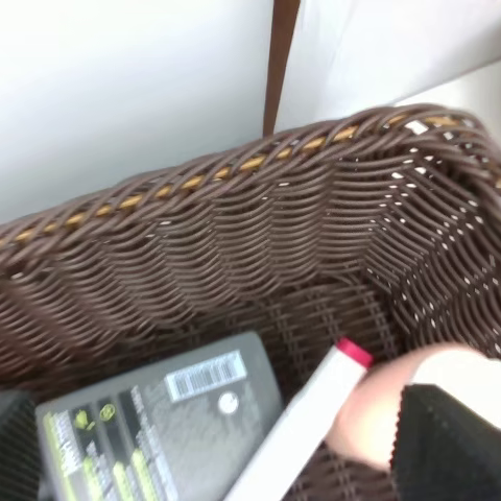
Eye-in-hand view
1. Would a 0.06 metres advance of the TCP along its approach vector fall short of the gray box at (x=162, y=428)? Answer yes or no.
Yes
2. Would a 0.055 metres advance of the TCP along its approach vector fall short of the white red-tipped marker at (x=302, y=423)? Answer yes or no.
Yes
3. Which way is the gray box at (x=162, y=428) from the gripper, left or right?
Left
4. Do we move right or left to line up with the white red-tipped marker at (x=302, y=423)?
Right
